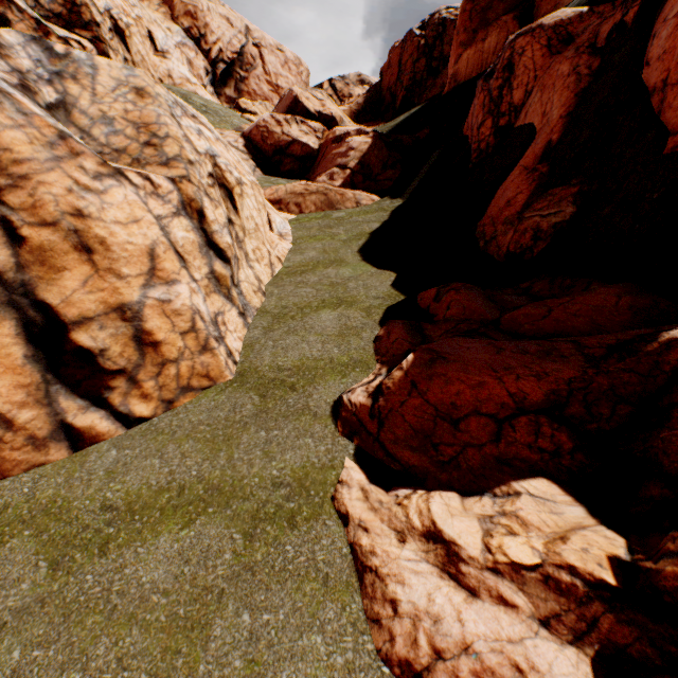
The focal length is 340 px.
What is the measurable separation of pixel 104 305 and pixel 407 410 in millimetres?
6604

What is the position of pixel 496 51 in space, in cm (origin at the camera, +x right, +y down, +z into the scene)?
(1117, -2042, 2406)

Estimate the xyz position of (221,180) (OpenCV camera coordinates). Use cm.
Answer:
(-374, -506, 1082)

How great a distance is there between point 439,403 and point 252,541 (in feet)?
12.9

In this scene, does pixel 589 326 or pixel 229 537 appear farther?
pixel 589 326

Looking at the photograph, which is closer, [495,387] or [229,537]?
[229,537]

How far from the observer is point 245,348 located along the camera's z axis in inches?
369

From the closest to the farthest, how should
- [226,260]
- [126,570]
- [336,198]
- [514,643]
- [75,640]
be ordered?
[514,643], [75,640], [126,570], [226,260], [336,198]

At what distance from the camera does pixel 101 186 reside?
24.2ft

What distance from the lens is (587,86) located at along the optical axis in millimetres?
10266

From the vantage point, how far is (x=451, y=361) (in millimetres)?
6461

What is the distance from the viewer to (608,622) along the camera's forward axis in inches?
155

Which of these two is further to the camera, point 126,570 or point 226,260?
point 226,260

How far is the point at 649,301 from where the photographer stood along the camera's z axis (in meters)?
6.95

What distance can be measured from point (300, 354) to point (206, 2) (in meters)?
73.7

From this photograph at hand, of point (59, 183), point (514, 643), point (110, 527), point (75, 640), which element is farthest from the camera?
point (59, 183)

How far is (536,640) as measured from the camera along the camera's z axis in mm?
4016

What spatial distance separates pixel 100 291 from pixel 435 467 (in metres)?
7.57

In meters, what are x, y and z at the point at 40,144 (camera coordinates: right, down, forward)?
(-5.95, -3.88, 6.76)

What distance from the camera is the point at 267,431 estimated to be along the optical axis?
7.04 metres

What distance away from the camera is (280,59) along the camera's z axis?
66.1 meters

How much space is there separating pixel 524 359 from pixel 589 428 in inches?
59.4

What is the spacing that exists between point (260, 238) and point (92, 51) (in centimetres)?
4471
